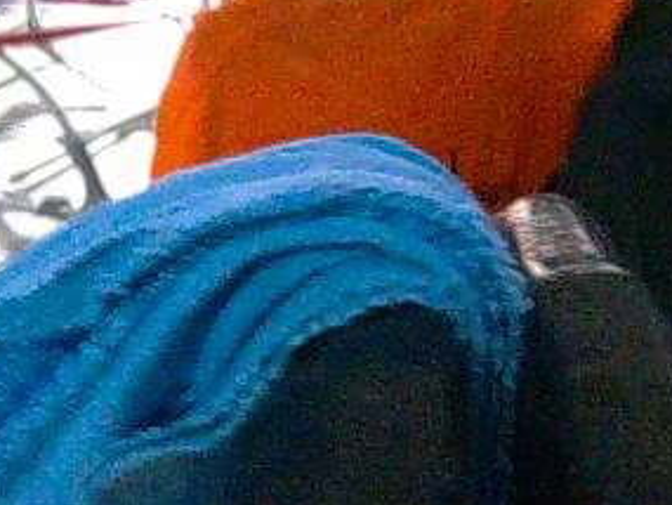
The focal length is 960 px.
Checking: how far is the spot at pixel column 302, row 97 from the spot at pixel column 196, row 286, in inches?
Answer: Somewhere around 17.0 inches.
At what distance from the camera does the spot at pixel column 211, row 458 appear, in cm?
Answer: About 7.3 centimetres from the camera.
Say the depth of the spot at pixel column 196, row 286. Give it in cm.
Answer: Depth: 7.5 centimetres.
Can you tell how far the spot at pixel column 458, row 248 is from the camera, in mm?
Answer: It's about 73 millimetres away.
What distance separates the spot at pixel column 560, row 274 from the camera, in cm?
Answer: Around 7.5 centimetres.
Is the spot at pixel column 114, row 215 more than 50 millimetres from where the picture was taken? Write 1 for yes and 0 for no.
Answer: 1
